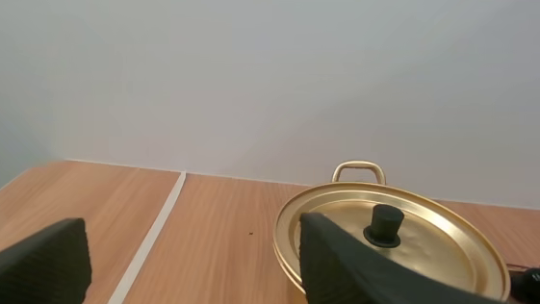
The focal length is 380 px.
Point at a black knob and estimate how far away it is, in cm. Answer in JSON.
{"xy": [382, 223], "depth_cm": 27.4}
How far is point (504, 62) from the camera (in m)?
0.411
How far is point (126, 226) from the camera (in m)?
0.416
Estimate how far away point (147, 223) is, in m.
0.423
